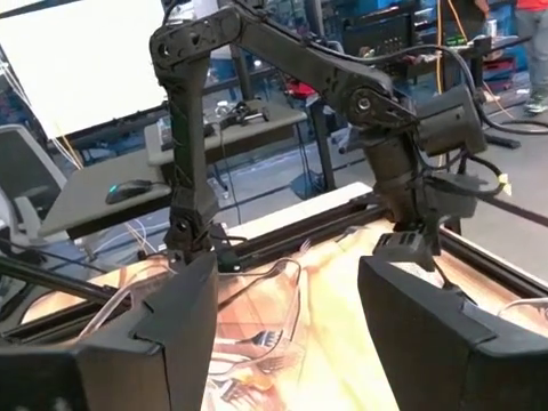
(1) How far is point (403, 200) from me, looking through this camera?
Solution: 1.5 feet
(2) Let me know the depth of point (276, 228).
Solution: 2.5 feet
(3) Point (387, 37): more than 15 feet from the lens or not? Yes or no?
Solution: no
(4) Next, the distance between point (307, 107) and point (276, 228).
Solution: 6.5 feet
